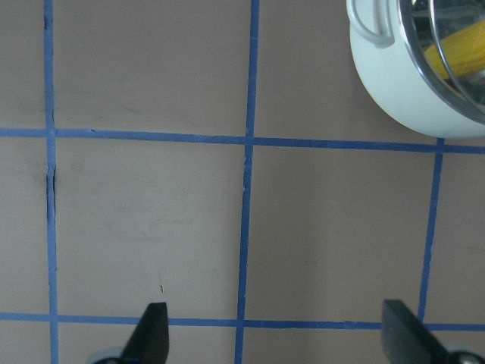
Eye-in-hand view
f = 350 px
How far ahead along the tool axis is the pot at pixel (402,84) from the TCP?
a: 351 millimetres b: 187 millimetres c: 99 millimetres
b: 187 millimetres
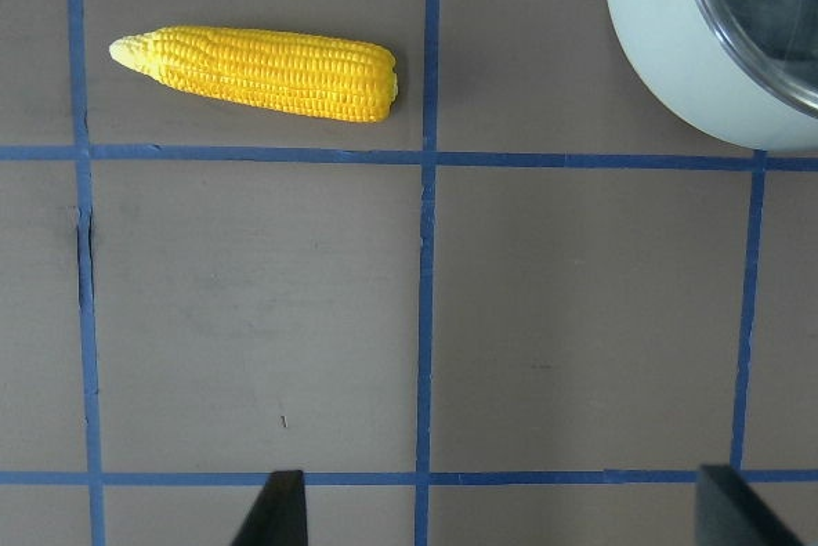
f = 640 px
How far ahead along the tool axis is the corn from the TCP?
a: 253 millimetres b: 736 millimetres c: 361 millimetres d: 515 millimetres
a: 253 millimetres
